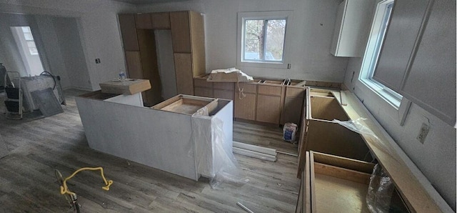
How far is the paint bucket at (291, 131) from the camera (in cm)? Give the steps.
Opposite edges: (290, 122), (290, 142)
Physical size ~ 32.1 cm
Apparent size = 142 - 122 = 20 px
Focal length ~ 180 px
Distance from the camera = focal length * physical size / apparent size = 180 * 32.1 / 20 = 288.9 cm
